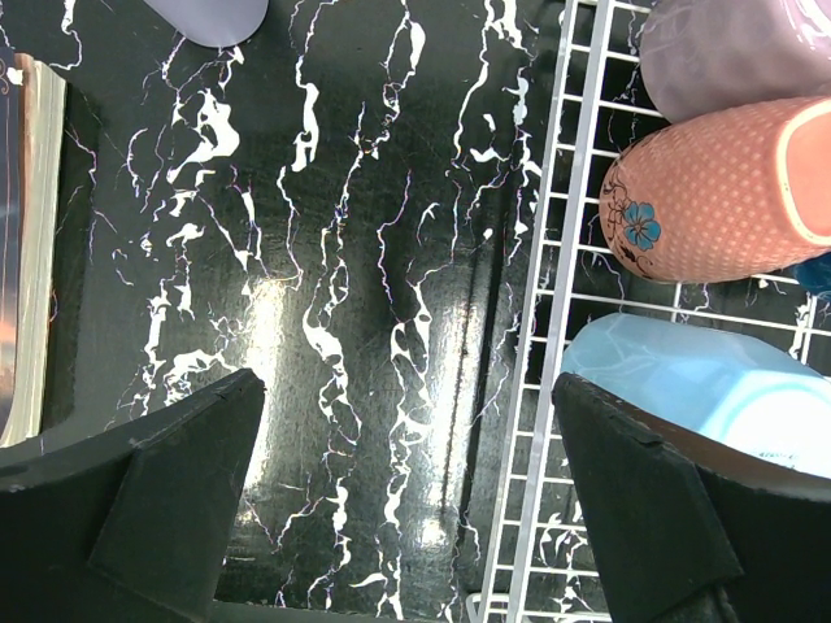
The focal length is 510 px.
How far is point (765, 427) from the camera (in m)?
0.173
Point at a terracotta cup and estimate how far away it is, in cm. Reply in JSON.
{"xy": [719, 197], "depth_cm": 19.4}
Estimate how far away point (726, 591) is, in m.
0.071
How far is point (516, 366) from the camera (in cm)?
29.5
